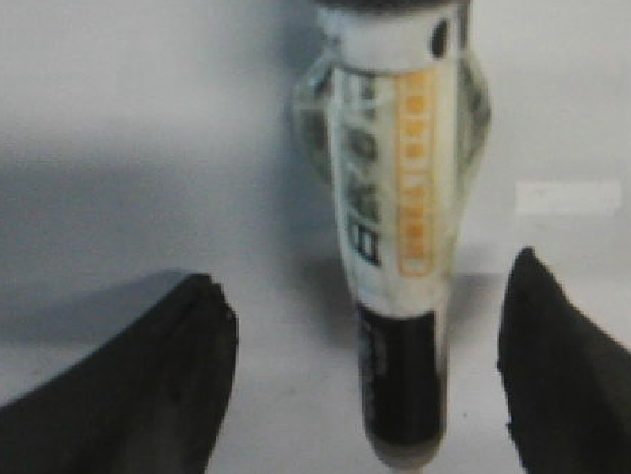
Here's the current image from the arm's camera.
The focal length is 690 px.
Prompt: From the camera's point of view, which is nearer: point (129, 29) or point (109, 279)? Answer in a sentence.
Response: Point (129, 29) is closer to the camera.

Prompt: distance camera point (105, 459)
Tell me briefly.
Response: About 8.2cm from the camera.

Prompt: How far from point (109, 279) is point (62, 263)? Tell me briefly.
Response: Straight line: 0.9cm.

Prompt: distance camera point (323, 200)
Tell me briefly.
Response: 12.5cm from the camera.

Prompt: Does point (62, 263) lie beyond 6cm of the camera? (yes/no)
Response: Yes

